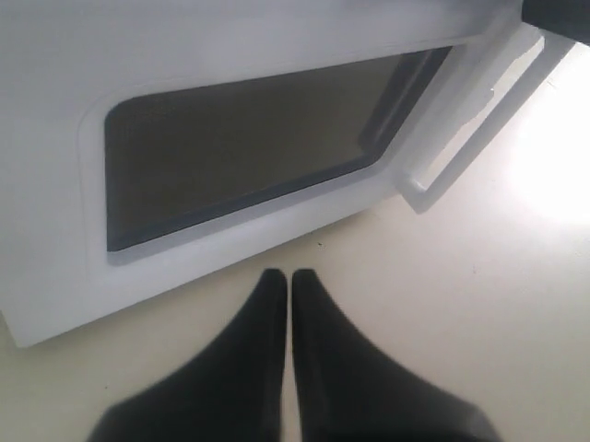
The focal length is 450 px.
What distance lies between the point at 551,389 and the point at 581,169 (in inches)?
12.69

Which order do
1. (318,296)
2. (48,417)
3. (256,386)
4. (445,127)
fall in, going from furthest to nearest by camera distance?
(445,127)
(48,417)
(318,296)
(256,386)

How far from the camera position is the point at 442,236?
0.430 meters

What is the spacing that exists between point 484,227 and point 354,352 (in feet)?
1.369

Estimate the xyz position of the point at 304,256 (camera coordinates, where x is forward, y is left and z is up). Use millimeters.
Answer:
(374, -9, -46)

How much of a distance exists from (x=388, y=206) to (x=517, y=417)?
0.197 m

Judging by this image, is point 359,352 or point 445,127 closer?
point 359,352

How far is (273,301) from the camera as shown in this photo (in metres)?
0.094

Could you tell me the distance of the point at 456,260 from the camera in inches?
16.32

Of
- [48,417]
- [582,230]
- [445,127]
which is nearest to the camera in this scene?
[48,417]

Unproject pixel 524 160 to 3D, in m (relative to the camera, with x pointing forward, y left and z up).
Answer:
(0.546, -0.275, 0.048)

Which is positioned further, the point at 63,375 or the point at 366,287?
the point at 366,287

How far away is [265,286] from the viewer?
101 mm

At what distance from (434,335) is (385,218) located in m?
0.114

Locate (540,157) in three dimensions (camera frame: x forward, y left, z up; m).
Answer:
(0.561, -0.303, 0.053)

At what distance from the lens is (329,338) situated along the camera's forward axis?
79 millimetres

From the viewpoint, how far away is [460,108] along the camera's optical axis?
1.101 feet

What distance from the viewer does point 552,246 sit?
1.510ft

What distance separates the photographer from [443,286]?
390mm

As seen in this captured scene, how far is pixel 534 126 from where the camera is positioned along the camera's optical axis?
606 millimetres

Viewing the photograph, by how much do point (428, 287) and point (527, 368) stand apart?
95mm

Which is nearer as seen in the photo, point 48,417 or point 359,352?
point 359,352

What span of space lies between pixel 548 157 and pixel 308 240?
14.18 inches
